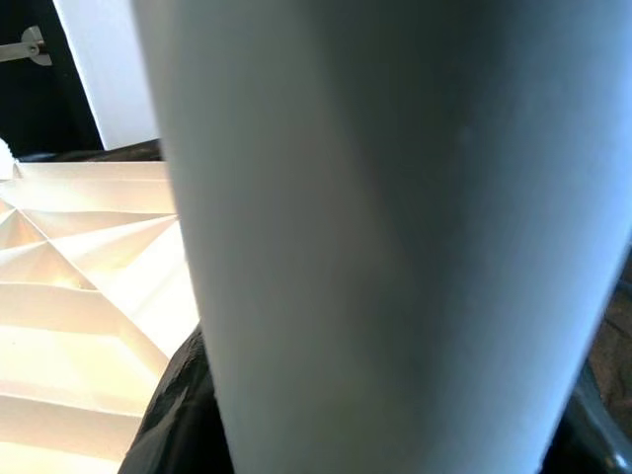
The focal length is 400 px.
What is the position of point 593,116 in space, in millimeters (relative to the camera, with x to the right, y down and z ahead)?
(29, -12, 41)

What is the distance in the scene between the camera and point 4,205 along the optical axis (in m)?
0.347

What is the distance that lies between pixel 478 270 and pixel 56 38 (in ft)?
2.424

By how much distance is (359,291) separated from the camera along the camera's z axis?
0.156 feet

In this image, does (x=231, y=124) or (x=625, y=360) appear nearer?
(x=231, y=124)

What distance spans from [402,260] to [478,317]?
0.012m

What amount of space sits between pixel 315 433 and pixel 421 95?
1.89 inches

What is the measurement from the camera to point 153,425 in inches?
2.36

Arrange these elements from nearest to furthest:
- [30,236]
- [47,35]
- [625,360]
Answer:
1. [625,360]
2. [30,236]
3. [47,35]

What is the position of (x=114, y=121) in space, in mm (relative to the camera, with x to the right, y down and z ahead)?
(-328, -182, 642)

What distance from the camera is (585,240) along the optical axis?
0.156 ft

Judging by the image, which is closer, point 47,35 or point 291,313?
point 291,313

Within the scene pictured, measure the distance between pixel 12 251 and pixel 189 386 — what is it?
0.263 m

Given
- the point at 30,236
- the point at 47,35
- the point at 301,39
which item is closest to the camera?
the point at 301,39

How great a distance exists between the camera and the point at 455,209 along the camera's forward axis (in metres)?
0.043

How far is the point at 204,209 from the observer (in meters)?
0.053

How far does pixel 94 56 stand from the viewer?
1.981 feet

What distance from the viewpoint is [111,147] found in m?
0.654

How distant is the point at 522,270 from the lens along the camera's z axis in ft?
0.152

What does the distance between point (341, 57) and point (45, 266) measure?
274 millimetres

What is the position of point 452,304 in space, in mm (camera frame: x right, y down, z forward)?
(16, 8, 47)

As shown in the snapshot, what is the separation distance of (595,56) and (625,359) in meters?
0.191
